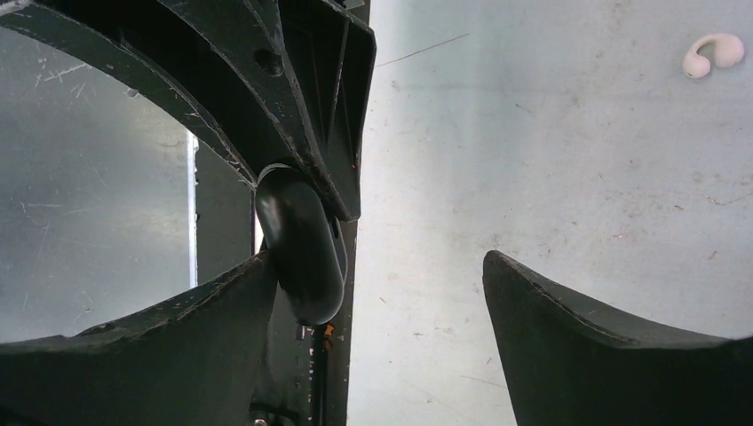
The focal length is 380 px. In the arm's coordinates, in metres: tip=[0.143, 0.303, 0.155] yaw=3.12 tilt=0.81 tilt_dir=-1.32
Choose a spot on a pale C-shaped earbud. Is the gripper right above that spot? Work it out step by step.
Pale C-shaped earbud: pixel (728, 44)
Spot straight below the gripper: (433, 214)
Offset right in the picture ~ 0.173 m
Offset up in the picture ~ 0.105 m
Picture right, in the arm's axes = (cos(yaw), sin(yaw)) = (cos(3.12), sin(3.12)) = (-1.000, 0.022)
Picture up, in the arm's axes = (-sin(yaw), cos(yaw)) = (-0.022, -1.000)
Move = offset right * picture right + offset up * picture up = 0.173 * (-1.000, 0.022) + 0.105 * (-0.022, -1.000) = (-0.175, -0.101) m
Target = tip + move = (0.143, 0.303) + (-0.175, -0.101) = (-0.032, 0.202) m
Length of the move = sqrt((-0.175)**2 + (-0.101)**2) = 0.202 m
Lined up (within 0.02 m)? 0.202 >= 0.02, so no
